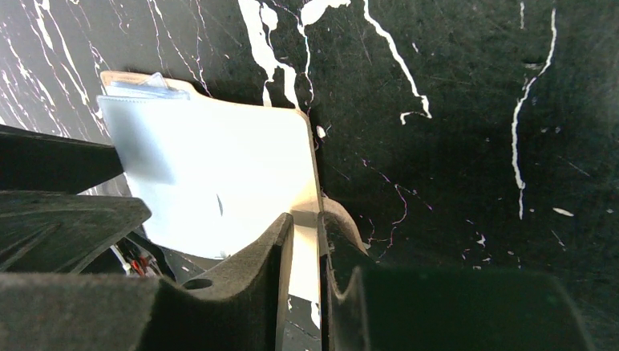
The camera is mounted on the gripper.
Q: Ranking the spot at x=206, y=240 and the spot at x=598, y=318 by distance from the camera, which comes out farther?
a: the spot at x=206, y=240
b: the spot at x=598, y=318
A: a
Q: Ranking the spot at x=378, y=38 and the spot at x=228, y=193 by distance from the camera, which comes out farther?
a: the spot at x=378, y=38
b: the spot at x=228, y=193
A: b
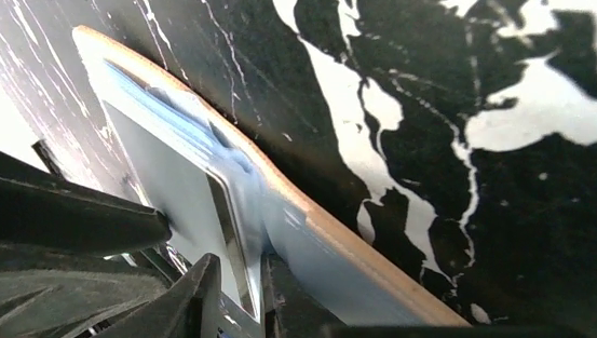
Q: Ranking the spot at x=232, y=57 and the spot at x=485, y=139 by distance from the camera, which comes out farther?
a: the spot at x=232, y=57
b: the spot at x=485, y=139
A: a
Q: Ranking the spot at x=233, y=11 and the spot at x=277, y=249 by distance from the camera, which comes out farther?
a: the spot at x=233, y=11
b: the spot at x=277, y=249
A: b
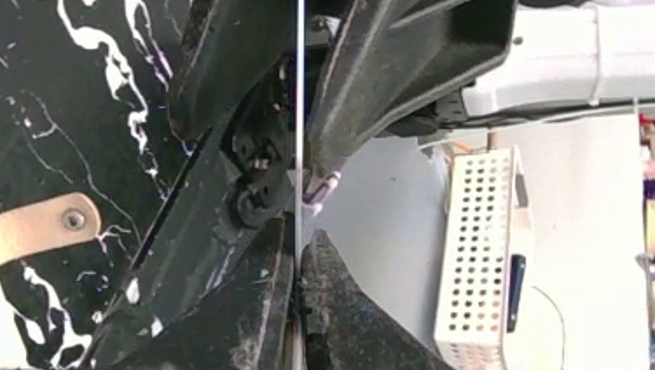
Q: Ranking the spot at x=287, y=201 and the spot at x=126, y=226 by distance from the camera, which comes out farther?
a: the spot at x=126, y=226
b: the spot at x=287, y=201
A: b
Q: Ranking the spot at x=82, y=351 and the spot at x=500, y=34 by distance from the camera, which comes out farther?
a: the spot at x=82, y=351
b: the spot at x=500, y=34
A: a
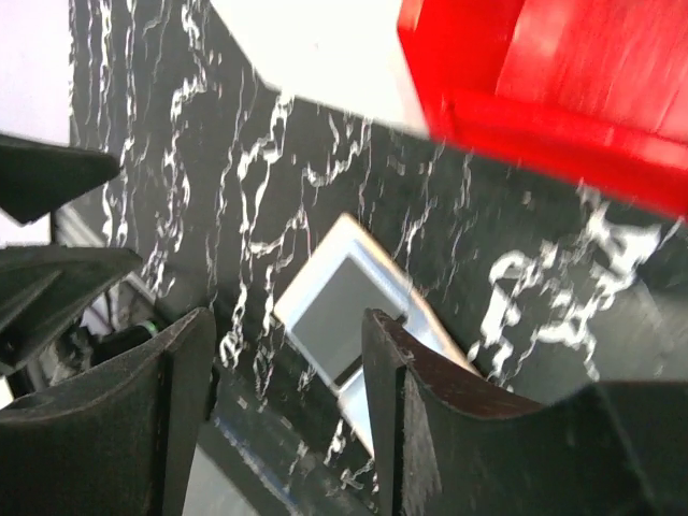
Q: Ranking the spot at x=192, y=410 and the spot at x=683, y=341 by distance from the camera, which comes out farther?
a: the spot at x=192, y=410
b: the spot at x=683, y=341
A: b
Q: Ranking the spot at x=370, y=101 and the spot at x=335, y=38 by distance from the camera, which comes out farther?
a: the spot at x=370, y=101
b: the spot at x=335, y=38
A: b
